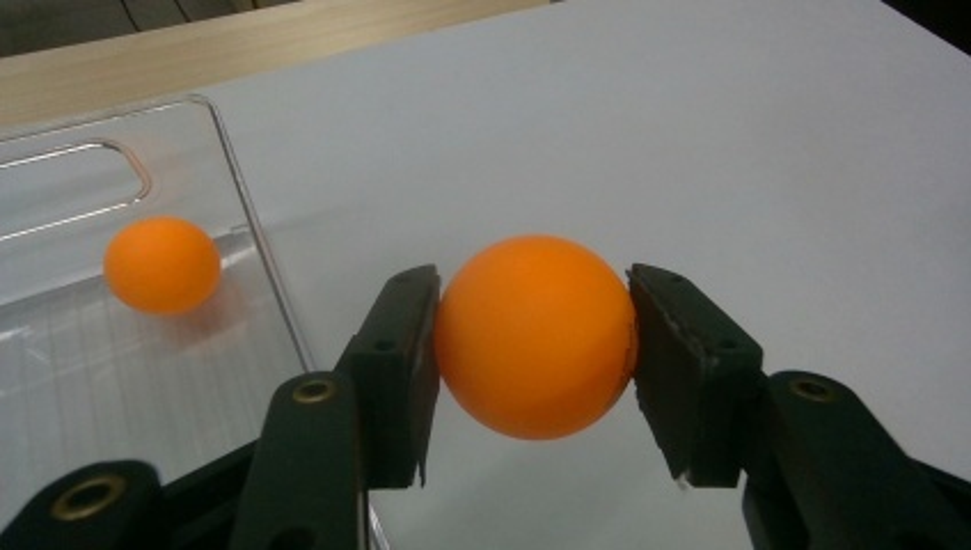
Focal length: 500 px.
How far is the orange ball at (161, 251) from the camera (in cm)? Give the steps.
Physical size ≈ 3.7 cm
Endpoints: (161, 218), (161, 312)
Size in pixels = 312 - 218 = 94 px
Distance = focal length · physical size / size in pixels = 500 · 3.7 / 94 = 19.7 cm
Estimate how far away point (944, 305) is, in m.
0.27
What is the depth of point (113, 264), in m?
0.19
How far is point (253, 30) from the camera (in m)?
0.35
